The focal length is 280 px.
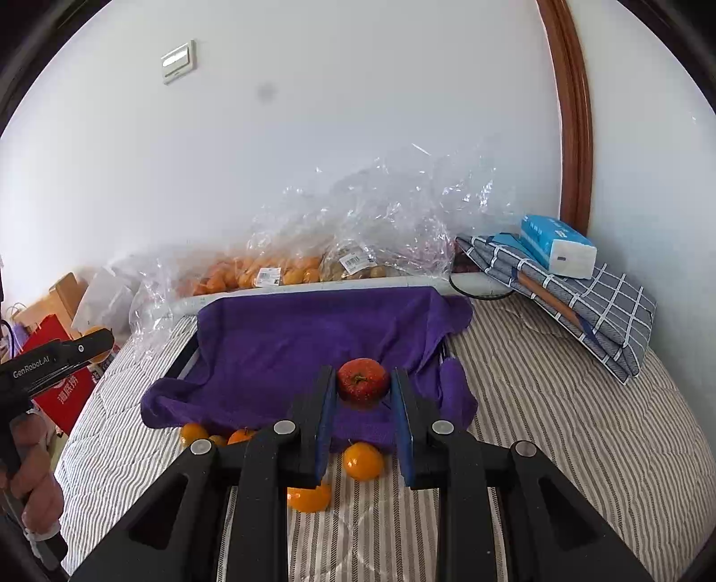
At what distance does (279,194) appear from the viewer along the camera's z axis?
478 millimetres

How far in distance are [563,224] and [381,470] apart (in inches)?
18.30

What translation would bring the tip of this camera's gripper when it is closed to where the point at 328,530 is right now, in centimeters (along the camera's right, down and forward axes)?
(-2.8, 13.8, 3.0)

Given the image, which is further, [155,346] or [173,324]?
[173,324]

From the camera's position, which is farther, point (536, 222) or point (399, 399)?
point (536, 222)

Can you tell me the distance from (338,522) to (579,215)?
0.683 m

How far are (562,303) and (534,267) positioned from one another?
58mm

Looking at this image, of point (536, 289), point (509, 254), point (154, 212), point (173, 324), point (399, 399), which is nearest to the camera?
point (399, 399)

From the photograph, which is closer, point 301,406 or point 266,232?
point 301,406

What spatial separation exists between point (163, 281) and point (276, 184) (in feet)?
0.913

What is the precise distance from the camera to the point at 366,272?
43.0 centimetres

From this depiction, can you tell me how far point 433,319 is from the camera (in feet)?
1.004

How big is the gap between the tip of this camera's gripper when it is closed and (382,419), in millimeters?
128

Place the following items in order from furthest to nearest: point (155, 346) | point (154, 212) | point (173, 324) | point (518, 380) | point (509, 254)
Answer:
point (154, 212) > point (173, 324) > point (155, 346) > point (509, 254) > point (518, 380)

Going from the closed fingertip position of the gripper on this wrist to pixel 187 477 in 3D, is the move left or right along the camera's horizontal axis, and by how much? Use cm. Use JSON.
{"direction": "left", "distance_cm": 4.6}

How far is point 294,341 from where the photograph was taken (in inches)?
13.63

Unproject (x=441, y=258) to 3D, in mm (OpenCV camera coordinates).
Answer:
(107, -63, 368)

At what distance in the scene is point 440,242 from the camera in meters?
0.367

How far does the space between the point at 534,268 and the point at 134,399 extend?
580 millimetres

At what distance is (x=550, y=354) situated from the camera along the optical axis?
271 millimetres

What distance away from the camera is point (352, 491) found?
188 millimetres

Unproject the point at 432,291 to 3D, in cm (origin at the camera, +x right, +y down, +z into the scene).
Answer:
(8.9, -1.7, 34.5)

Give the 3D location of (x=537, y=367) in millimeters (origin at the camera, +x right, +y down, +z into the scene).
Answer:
(196, 70, 261)

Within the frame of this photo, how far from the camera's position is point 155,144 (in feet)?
1.296

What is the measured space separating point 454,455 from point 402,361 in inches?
9.10

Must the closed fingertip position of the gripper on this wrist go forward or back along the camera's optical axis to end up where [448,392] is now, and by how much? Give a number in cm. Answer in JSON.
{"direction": "forward", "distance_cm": 9.7}

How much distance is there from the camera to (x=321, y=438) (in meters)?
0.075
